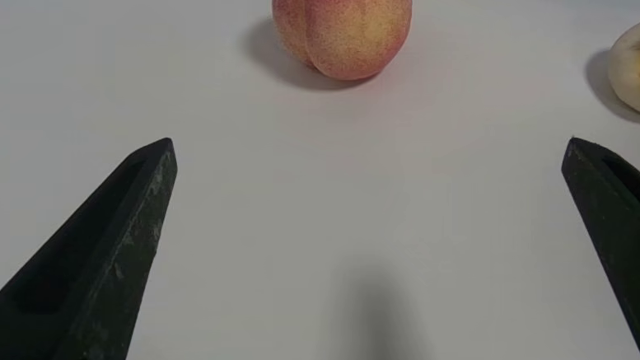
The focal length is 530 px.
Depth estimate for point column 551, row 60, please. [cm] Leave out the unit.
29.4
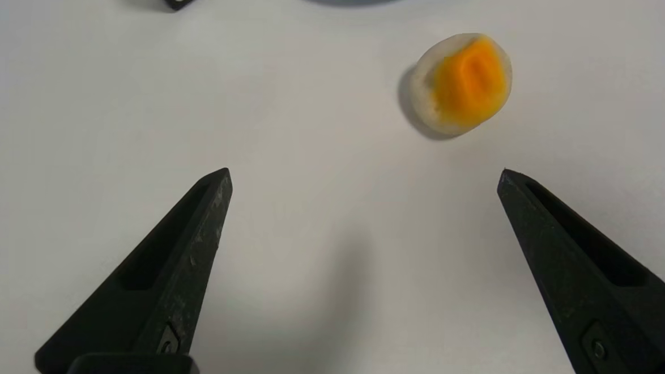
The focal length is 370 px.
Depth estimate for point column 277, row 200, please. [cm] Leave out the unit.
25.2
